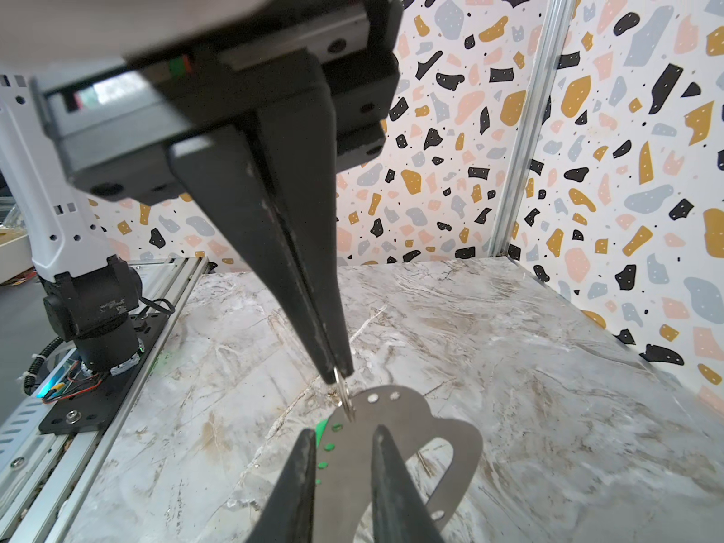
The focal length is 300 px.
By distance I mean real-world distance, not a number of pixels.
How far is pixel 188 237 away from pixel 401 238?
19.68 inches

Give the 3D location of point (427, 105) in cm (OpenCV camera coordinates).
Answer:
(13.6, -32.8, 64.8)

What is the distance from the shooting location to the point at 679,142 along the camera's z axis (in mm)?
453

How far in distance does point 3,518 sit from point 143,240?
51.0 centimetres

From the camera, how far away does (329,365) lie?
0.319 feet

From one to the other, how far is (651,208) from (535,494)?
43.7cm

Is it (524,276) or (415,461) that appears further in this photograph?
(524,276)

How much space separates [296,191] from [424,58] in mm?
662

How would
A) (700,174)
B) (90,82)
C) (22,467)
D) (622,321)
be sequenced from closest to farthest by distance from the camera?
1. (90,82)
2. (22,467)
3. (700,174)
4. (622,321)

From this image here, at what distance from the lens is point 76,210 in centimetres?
30.0

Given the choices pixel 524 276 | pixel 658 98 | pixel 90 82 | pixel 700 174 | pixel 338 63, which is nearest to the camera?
pixel 90 82

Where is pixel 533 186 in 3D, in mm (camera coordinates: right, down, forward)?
(383, -180, 708)

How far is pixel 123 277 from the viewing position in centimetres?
34.8

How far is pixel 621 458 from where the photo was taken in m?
0.348

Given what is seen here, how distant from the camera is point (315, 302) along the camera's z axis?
0.091m

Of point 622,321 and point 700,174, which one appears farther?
point 622,321

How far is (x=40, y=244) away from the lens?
29.4 centimetres

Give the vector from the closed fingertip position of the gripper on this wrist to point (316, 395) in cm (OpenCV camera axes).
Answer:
(-5.2, 9.8, 29.3)

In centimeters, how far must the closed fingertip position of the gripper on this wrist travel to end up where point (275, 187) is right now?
7.4

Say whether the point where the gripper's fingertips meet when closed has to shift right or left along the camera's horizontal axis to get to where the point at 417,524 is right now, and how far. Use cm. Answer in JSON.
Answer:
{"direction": "right", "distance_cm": 1.8}

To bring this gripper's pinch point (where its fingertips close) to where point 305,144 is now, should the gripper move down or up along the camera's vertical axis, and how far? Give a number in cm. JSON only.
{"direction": "up", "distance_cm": 8.1}

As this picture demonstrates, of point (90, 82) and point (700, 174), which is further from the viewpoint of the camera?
point (700, 174)

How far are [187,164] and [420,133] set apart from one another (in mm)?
669

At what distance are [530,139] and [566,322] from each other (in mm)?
383

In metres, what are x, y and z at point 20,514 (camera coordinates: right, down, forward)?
(-0.311, 0.207, 0.260)

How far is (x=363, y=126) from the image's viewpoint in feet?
0.406

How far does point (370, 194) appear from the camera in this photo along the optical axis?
2.333 feet
